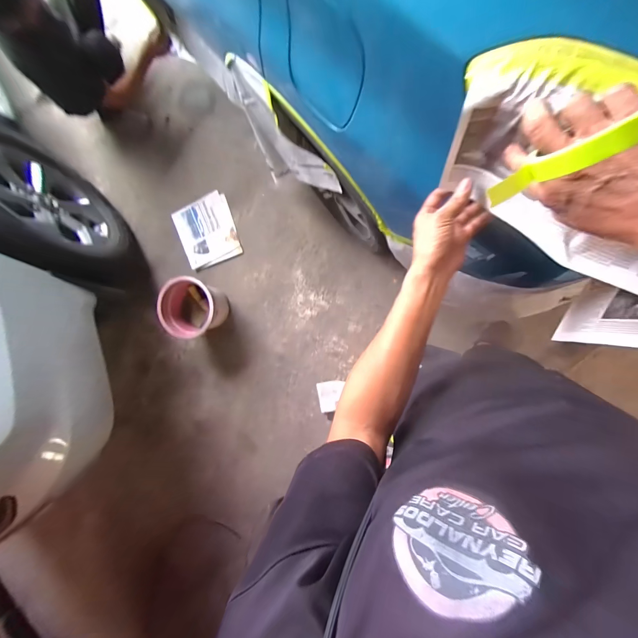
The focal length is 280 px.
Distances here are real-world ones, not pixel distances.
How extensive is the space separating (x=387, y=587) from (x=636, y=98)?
0.404 metres

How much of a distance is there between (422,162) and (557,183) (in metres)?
0.230

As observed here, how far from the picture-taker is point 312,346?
4.403ft

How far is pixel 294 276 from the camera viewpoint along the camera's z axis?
1362mm

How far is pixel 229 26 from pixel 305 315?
3.244ft

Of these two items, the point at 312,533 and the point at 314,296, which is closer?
the point at 312,533

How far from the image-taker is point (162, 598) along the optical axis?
145.0 cm

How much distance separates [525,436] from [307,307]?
1.149 metres

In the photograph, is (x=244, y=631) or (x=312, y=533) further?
(x=312, y=533)

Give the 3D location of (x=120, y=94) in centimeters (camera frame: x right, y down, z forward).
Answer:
(-77.0, -87.3, 108.6)

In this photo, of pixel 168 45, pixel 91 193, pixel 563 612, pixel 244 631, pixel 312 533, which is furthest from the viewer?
pixel 91 193

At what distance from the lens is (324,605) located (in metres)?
0.174

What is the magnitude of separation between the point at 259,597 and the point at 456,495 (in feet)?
0.511

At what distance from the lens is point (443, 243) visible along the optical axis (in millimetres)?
368

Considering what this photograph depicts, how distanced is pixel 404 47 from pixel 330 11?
0.415 ft

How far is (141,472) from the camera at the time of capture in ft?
4.872

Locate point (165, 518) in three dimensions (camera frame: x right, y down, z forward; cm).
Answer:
(-86.6, 112.4, 157.8)

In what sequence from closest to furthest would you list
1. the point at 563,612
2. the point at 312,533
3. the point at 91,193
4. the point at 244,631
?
the point at 563,612 → the point at 244,631 → the point at 312,533 → the point at 91,193

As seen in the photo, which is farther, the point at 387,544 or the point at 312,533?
the point at 312,533

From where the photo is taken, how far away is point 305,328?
1358 millimetres

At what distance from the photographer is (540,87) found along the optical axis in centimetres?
27.3

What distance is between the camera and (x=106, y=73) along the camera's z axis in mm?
1088

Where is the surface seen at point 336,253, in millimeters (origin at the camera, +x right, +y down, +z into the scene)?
(85, -311, 1329)
